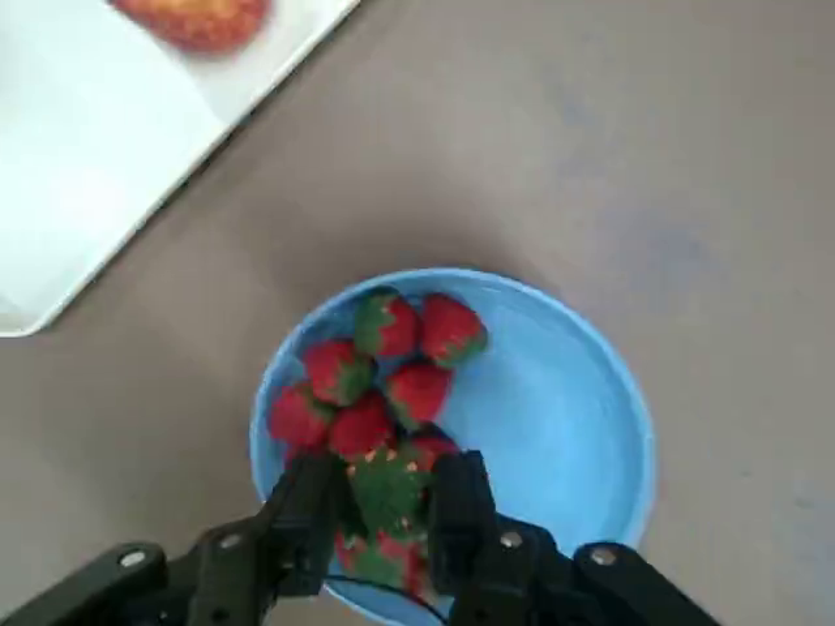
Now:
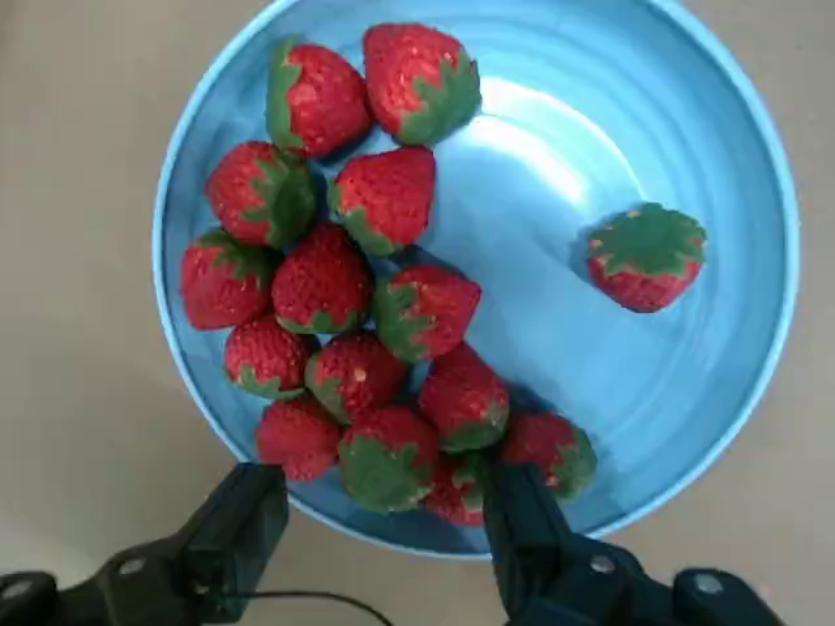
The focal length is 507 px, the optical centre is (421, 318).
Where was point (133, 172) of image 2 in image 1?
[247, 319]
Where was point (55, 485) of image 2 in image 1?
[104, 511]
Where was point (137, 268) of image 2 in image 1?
[228, 377]
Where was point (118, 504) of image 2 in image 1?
[150, 535]
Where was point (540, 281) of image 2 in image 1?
[498, 453]
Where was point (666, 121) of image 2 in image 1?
[590, 383]
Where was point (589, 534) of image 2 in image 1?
out of view
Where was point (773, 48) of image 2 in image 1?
[657, 354]
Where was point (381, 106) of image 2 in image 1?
[427, 345]
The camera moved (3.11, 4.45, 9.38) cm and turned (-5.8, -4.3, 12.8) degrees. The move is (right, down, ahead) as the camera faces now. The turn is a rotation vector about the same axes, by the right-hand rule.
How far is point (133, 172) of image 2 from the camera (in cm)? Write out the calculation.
In image 1: (247, 319)
Lens distortion: small
Without the rotation = (247, 319) rotated by (5.8, 4.3, -12.8) degrees = (287, 302)
Parallax in x = 287 - 133 = 154 px
Pixels from centre = 287 - 421 = -134 px
Depth = (focal length * move right - pixels from centre * move ahead) / parallax = (507 * 3.11 - (-134) * 9.38) / 154 = (1576.77 - (-1256.92)) / 154 = 2833.69 / 154 = 18.4 cm
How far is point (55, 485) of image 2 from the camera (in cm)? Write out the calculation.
In image 1: (104, 511)
Lens distortion: small
Without the rotation = (104, 511) rotated by (5.8, 4.3, -12.8) degrees = (205, 504)
Parallax in x = 205 - 55 = 150 px
Pixels from centre = 205 - 421 = -216 px
Depth = (focal length * move right - pixels from centre * move ahead) / parallax = (507 * 3.11 - (-216) * 9.38) / 150 = (1576.77 - (-2026.08)) / 150 = 3602.85 / 150 = 24.0 cm
